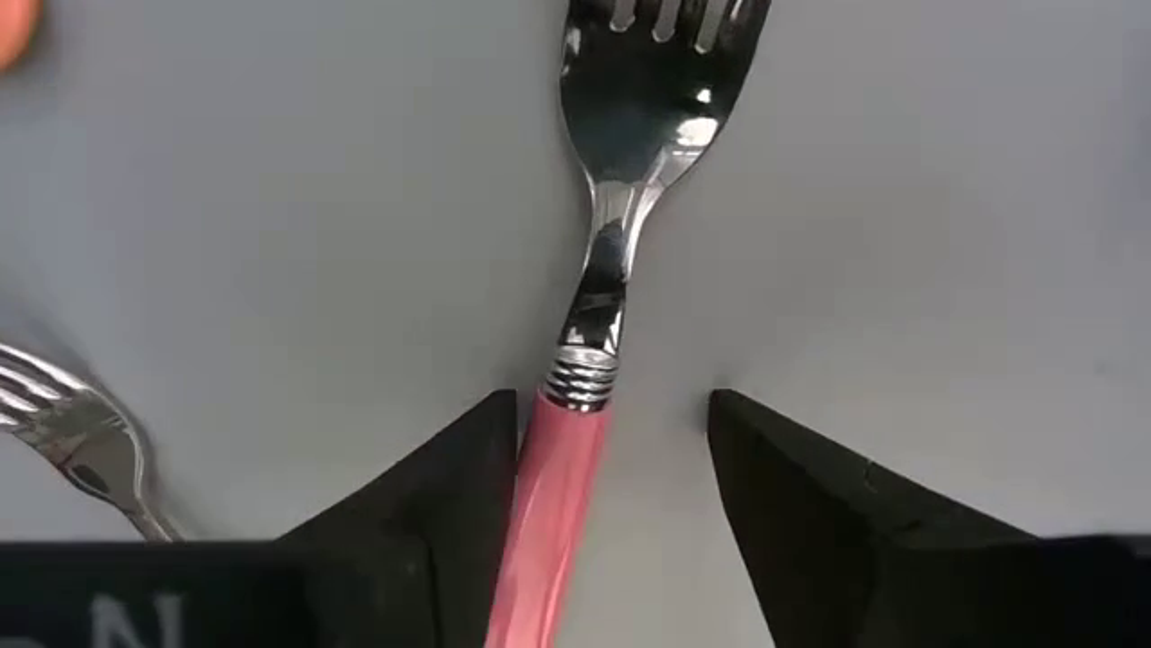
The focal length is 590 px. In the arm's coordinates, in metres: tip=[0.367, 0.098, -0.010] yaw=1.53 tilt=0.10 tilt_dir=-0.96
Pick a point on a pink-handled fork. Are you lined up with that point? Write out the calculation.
Pink-handled fork: pixel (585, 342)
Going straight down, the gripper lands at: (632, 424)
Gap right in the image ~ -0.009 m
Gap up in the image ~ 0.022 m
Image right, in the arm's axes = (cos(yaw), sin(yaw)) = (cos(1.53), sin(1.53)) = (0.041, 0.999)
Image up, in the arm's axes = (-sin(yaw), cos(yaw)) = (-0.999, 0.041)
Move = gap right * image right + gap up * image up = -0.009 * (0.041, 0.999) + 0.022 * (-0.999, 0.041) = (-0.022, -0.008) m
Target = tip + move = (0.367, 0.098) + (-0.022, -0.008) = (0.345, 0.090) m
Length of the move = sqrt((-0.022)**2 + (-0.008)**2) = 0.023 m
Lined up (within 0.02 m)? 0.023 >= 0.02, so no
